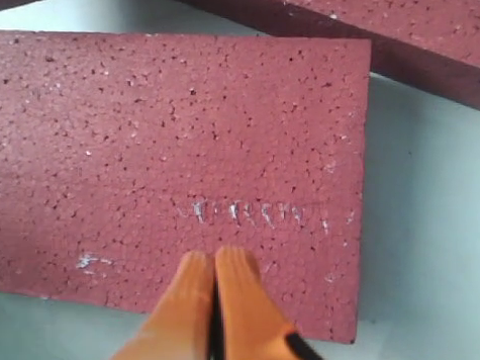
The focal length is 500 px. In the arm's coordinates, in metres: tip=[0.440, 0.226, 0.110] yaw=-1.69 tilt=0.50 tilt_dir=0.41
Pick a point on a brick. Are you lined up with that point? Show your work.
Brick: at (67, 161)
Spot straight below the gripper: (267, 252)
Error right in the image ≈ -0.086 m
Error up in the image ≈ 0.035 m
Image right, in the arm's axes = (cos(yaw), sin(yaw)) = (cos(-1.69), sin(-1.69)) = (-0.119, -0.993)
Image up, in the arm's axes = (-sin(yaw), cos(yaw)) = (0.993, -0.119)
Move = error right * image right + error up * image up = -0.086 * (-0.119, -0.993) + 0.035 * (0.993, -0.119) = (0.045, 0.081) m
New position = tip + move = (0.440, 0.226) + (0.045, 0.081) = (0.485, 0.307) m
Distance to move = sqrt(0.045^2 + 0.081^2) = 0.093 m
Lined up (within 0.02 m)? 0.093 >= 0.02, so no
